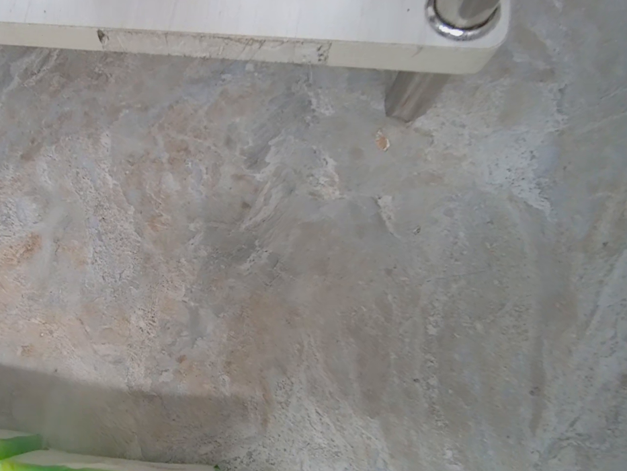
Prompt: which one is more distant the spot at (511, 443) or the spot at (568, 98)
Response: the spot at (568, 98)

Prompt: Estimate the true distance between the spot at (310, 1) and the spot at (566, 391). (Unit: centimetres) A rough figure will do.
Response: 22cm

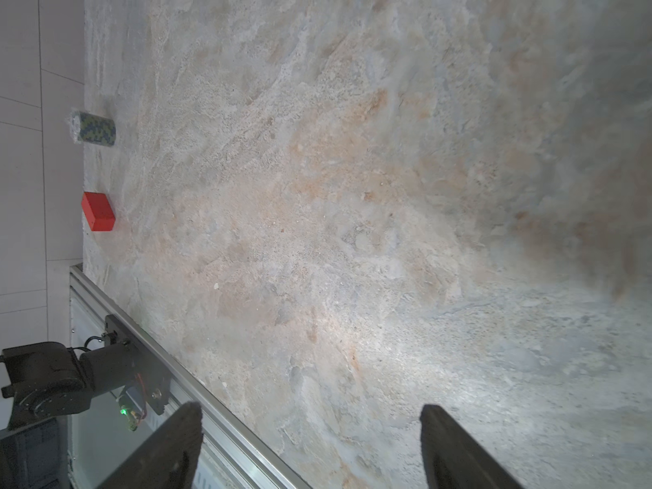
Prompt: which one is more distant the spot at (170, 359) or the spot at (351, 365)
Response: the spot at (170, 359)

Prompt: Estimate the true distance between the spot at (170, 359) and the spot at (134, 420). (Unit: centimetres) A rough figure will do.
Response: 13cm

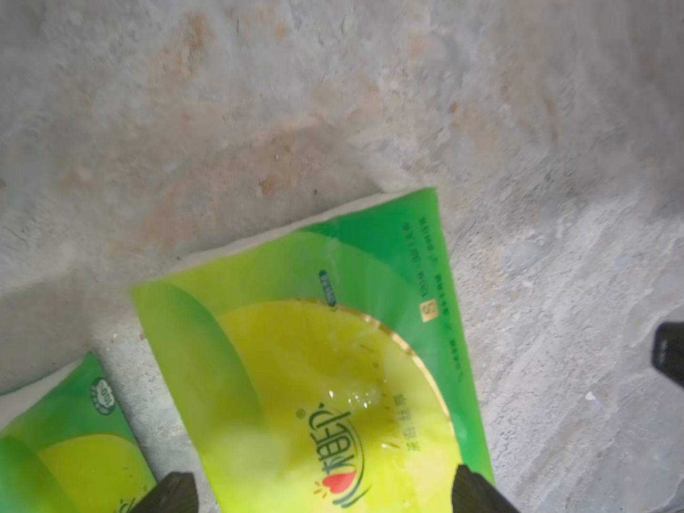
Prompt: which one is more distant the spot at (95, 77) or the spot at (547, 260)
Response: the spot at (547, 260)

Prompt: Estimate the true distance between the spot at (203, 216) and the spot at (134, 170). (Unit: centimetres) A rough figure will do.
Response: 3cm

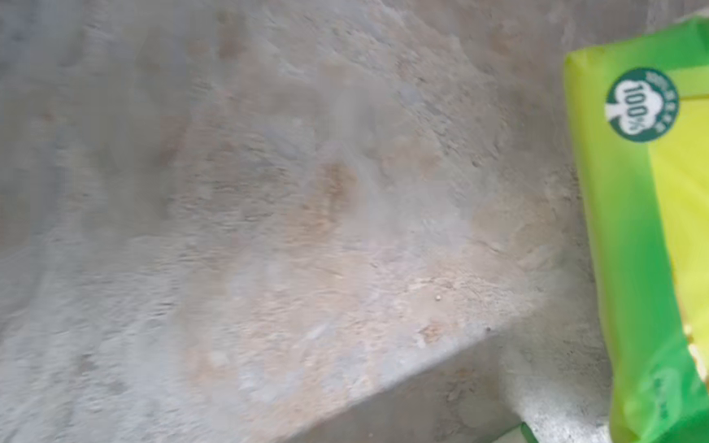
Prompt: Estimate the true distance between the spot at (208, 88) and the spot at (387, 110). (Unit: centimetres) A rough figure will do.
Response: 6cm

